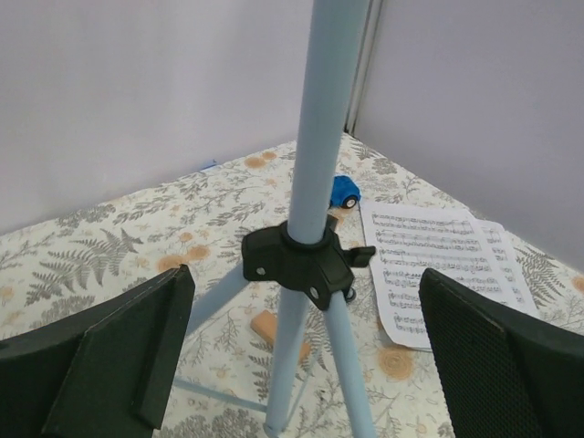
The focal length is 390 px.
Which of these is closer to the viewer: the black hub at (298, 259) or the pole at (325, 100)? The pole, it seems.
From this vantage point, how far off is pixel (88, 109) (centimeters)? That's 54.1 centimeters.
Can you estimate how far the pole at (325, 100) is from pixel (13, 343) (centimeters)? approx 12.8 centimeters
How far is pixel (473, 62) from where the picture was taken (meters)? Somewhere near 0.685 meters.
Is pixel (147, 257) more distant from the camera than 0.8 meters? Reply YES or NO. NO
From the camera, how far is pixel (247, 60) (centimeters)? It's roughly 66.7 centimeters from the lens.
